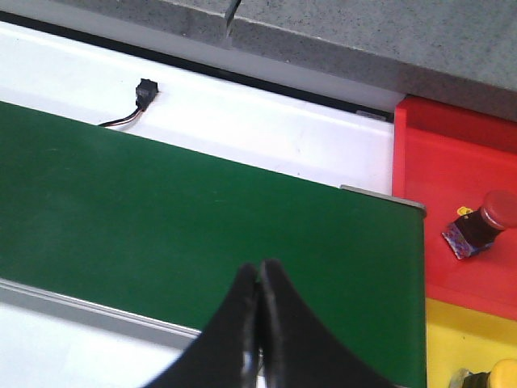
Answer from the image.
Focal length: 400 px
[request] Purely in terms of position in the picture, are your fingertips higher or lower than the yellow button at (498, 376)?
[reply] Higher
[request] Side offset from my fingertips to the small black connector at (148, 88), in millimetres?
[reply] Left by 133 millimetres
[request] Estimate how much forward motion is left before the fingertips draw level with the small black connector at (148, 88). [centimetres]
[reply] 38.3 centimetres
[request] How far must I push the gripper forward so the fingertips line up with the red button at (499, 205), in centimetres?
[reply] 22.8 centimetres
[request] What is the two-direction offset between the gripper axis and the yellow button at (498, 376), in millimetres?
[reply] Right by 161 millimetres, down by 147 millimetres
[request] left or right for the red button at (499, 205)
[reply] Right
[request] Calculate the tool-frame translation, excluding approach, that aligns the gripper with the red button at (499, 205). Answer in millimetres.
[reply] Right by 209 millimetres, down by 70 millimetres
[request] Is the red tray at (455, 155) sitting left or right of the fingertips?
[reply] Right
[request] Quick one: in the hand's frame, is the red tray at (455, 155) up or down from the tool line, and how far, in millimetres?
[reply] Down by 67 millimetres
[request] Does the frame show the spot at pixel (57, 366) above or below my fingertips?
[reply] Below
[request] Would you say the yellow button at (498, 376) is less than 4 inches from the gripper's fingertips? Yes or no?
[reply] No
